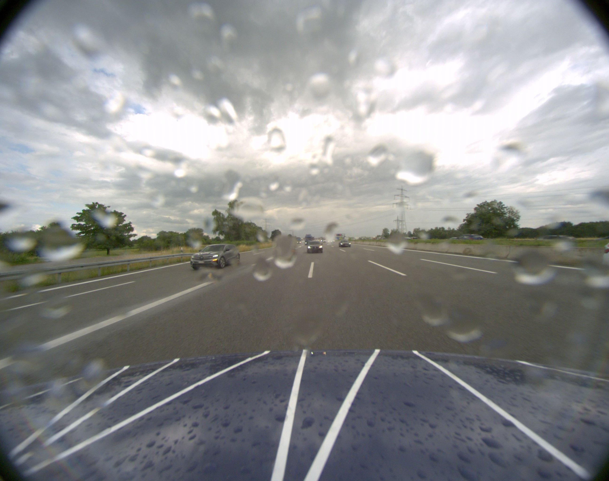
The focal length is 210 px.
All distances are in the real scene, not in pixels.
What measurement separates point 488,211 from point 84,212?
102398mm

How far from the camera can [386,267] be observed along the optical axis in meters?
11.6

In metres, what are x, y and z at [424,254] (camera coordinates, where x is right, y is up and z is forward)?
(10.68, -1.00, 19.25)

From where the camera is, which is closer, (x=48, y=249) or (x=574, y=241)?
(x=574, y=241)

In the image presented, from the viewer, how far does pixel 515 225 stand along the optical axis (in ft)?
218

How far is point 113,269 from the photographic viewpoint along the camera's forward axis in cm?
1297

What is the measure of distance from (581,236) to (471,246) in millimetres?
12345

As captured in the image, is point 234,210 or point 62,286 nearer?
point 62,286

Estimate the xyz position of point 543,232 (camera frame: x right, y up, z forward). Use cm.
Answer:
(725, 31, 653)

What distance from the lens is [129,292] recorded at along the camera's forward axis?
25.3ft

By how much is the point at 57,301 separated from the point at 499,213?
9223 cm

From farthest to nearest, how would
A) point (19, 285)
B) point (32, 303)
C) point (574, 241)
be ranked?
point (19, 285) > point (32, 303) > point (574, 241)

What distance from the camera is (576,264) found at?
5458 mm

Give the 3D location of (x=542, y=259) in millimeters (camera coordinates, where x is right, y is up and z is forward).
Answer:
(6979, -484, 6305)

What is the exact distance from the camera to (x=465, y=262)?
1272 centimetres

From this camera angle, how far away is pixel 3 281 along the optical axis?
26.2 feet

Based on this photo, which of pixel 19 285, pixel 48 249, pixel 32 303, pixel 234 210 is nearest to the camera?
pixel 32 303

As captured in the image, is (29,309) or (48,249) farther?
(48,249)

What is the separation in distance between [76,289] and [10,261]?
16221mm

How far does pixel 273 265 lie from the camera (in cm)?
1449

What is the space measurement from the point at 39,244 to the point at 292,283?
203 feet

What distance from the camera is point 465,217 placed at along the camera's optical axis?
79.2 meters

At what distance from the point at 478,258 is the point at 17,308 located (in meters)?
21.6
